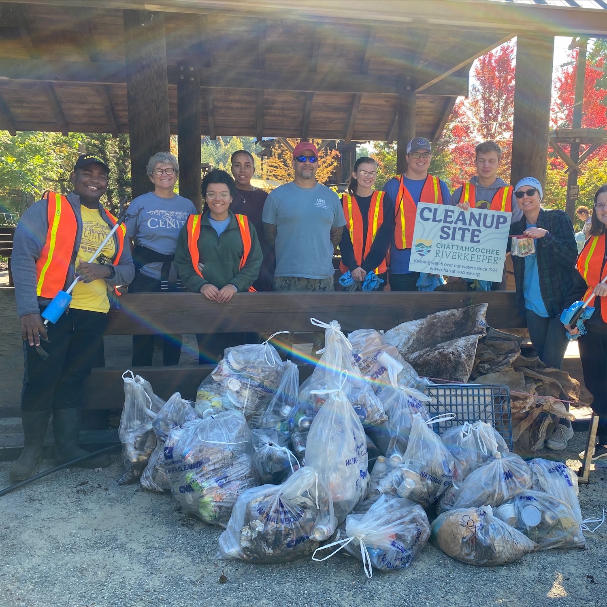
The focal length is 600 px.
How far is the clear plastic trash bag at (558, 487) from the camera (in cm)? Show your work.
Edge pixels: (526, 461), (581, 522)
Actual size: about 43.5 cm
Apparent size = sqrt((581 - 526)^2 + (522 - 461)^2) = 82 px
Depth = focal length * actual size / apparent size = 600 * 43.5 / 82 = 318.3 cm
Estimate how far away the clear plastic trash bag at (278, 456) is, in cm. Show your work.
Edge pixels: (273, 429), (273, 484)
Actual size: about 29.6 cm
Apparent size = 484 - 429 = 55 px
Depth = focal length * actual size / apparent size = 600 * 29.6 / 55 = 322.9 cm
